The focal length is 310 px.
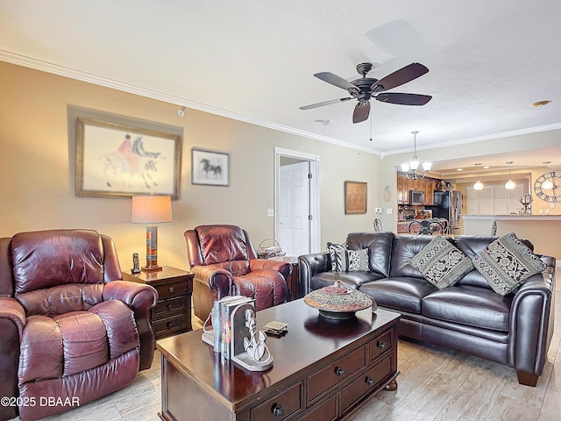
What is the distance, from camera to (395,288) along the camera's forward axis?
113 inches

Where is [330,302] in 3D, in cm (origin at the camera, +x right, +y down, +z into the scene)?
(32, 57, 196)

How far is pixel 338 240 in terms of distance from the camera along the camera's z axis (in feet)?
19.6

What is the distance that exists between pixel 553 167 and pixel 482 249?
23.2 feet

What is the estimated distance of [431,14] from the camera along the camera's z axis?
211 centimetres

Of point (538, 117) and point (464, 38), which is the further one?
point (538, 117)

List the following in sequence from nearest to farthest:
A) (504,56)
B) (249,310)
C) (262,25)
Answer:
(249,310)
(262,25)
(504,56)

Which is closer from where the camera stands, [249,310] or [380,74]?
[249,310]

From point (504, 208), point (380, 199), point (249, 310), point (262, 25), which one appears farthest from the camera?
point (504, 208)

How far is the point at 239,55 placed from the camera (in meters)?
2.67

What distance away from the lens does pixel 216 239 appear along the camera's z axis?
353 centimetres

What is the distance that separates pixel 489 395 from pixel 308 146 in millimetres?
4137

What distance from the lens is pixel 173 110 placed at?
3.68 m

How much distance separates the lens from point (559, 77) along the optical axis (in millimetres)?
3088

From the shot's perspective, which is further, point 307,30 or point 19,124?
point 19,124

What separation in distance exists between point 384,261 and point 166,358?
263 cm

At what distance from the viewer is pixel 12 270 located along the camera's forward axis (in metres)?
2.24

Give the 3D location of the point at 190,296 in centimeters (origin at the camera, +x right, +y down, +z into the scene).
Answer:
(-86, 83, 301)

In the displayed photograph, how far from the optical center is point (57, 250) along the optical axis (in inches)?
94.7

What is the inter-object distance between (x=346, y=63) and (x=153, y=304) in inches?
101

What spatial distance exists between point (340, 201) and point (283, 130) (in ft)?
6.16

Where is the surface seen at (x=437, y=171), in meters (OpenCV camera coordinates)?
(4.49, -1.11, 8.96)

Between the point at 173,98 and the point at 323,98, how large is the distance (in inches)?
69.0
